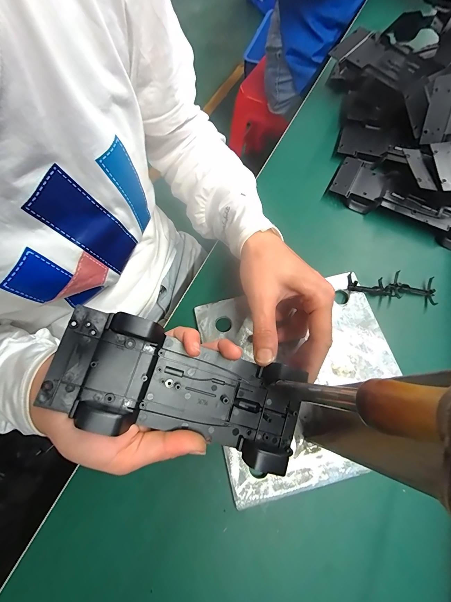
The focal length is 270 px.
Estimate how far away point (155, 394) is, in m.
0.189
